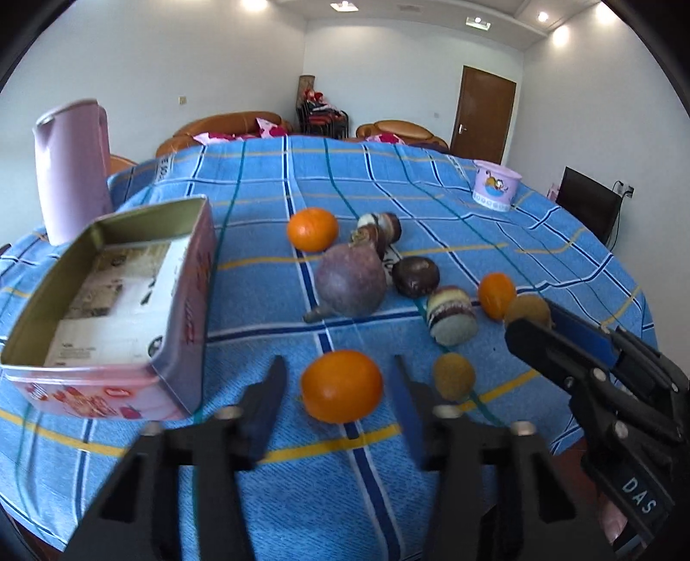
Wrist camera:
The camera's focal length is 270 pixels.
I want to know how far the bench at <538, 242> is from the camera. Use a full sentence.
The picture puts the bench at <538, 242> at a depth of 33.7 centimeters.
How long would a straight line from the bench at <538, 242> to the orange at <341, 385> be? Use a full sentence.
Between the bench at <538, 242> and the orange at <341, 385>, the distance is 42.4 centimeters.
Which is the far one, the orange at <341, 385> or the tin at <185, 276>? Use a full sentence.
Seen from the camera, of the orange at <341, 385> and the tin at <185, 276> the further one is the tin.
